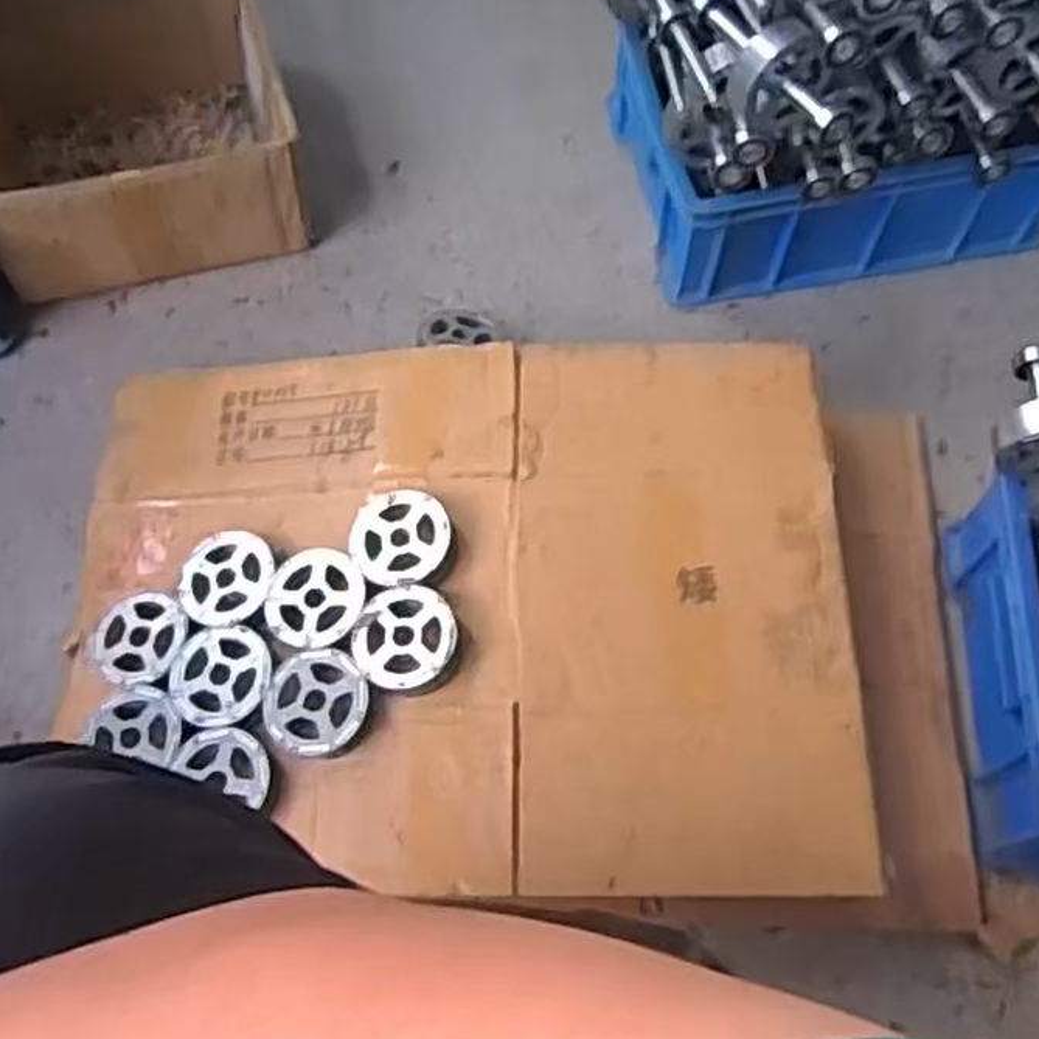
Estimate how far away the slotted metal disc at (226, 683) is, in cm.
81.3
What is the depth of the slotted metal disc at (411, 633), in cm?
79.8
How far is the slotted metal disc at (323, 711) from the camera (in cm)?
78.9
